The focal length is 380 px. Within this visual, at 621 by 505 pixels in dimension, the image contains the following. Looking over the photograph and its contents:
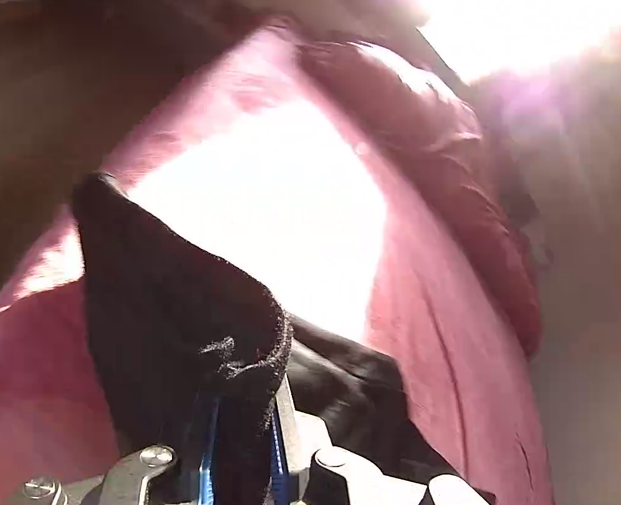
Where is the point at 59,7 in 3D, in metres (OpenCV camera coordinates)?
(-0.966, -1.059, 1.104)

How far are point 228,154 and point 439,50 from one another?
1732mm

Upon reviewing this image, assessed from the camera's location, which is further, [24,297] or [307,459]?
[24,297]

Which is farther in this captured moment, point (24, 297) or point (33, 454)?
point (24, 297)

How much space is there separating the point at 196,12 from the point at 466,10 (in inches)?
50.76

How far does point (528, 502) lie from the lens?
28.86 inches

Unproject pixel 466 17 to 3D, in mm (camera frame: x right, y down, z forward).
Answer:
(839, -1170, 1563)

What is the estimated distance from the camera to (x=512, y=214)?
2176 millimetres

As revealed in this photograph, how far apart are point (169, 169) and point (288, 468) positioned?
1.079 ft

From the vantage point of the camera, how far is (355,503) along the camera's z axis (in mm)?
62

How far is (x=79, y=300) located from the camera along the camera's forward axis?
201 mm

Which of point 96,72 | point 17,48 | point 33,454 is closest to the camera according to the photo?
point 33,454

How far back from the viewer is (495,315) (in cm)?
135.9

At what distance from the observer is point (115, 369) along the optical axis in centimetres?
16.2

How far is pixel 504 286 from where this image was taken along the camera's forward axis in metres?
1.435

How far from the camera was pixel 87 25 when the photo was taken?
117.5 centimetres

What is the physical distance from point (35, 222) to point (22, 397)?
0.684 metres

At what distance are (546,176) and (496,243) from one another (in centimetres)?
116.4

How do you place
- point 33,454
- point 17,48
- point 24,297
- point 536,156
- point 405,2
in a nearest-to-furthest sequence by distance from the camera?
point 33,454 → point 24,297 → point 17,48 → point 405,2 → point 536,156

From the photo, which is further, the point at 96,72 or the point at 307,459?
the point at 96,72

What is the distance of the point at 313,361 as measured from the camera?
29.7 centimetres

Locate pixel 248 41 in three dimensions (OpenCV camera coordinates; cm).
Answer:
(-13.3, -53.3, 85.6)

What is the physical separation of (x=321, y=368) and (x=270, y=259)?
131 mm
